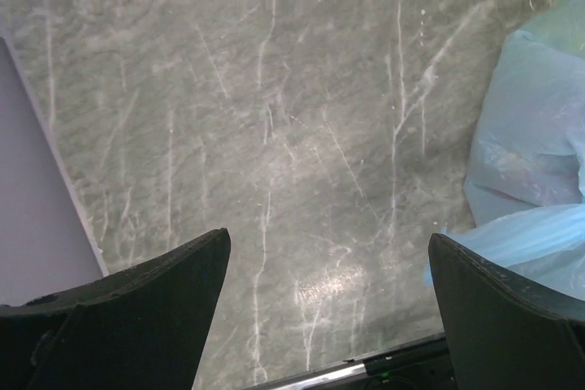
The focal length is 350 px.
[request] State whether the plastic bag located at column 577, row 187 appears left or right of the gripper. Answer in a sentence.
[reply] Aligning the TCP with the plastic bag located at column 577, row 187 requires a shift to the right.
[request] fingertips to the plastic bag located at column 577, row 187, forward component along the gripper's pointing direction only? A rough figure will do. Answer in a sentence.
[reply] In the gripper's forward direction, the gap from the tips to the plastic bag located at column 577, row 187 measures 0.08 meters.
